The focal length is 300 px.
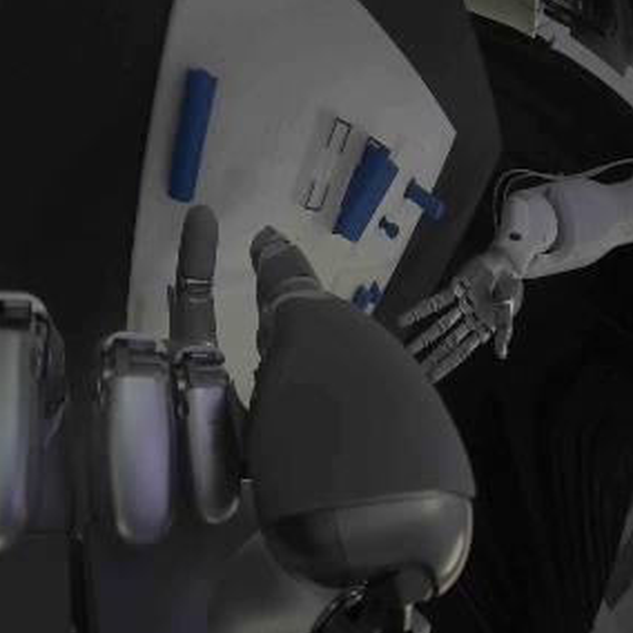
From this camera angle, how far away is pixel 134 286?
0.15 m

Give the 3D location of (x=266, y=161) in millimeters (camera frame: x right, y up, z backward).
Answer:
(-28, 76, -172)

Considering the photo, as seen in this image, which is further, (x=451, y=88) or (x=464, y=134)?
(x=464, y=134)

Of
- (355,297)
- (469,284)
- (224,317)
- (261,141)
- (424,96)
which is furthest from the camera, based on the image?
(469,284)

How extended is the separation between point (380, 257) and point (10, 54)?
1.196ft

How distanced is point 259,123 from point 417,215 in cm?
29.7

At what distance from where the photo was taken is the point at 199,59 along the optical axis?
4.34 inches

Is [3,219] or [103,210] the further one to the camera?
[103,210]

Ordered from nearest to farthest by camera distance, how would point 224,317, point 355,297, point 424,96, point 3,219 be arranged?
point 3,219 → point 224,317 → point 424,96 → point 355,297

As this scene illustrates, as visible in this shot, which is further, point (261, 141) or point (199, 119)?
point (261, 141)

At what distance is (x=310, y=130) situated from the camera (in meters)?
0.18

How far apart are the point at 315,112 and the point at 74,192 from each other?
14.8cm

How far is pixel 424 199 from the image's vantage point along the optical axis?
1.011 ft

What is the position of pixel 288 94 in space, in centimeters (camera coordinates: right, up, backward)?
(-1.1, 10.3, -15.8)

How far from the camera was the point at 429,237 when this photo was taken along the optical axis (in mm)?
488

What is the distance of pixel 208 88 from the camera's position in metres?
0.11

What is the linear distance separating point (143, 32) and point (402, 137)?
0.24 meters

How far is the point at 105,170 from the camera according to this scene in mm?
107

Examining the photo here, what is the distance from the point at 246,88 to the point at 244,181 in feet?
0.15

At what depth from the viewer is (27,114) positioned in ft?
0.23

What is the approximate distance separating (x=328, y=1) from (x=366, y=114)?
8.2cm

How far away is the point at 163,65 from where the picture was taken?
0.10 m

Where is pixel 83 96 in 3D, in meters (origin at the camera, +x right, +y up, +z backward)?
(-0.090, 0.074, -0.083)
